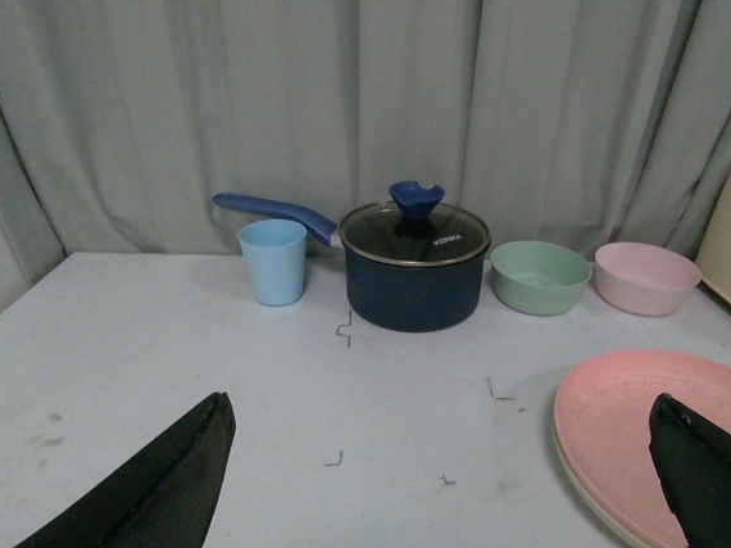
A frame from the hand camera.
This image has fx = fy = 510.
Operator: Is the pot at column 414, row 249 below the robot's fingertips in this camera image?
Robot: no
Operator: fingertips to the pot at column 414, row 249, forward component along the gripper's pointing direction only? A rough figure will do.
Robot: 16 inches
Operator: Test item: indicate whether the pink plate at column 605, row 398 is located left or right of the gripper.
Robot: right
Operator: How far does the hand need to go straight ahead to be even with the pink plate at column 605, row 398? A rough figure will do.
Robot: 11 inches
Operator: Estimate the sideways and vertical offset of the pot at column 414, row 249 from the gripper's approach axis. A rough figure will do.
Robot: 1 inch right and 6 inches down
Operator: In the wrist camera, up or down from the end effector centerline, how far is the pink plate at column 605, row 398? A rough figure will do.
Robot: 10 inches down
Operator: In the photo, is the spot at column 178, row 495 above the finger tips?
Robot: no
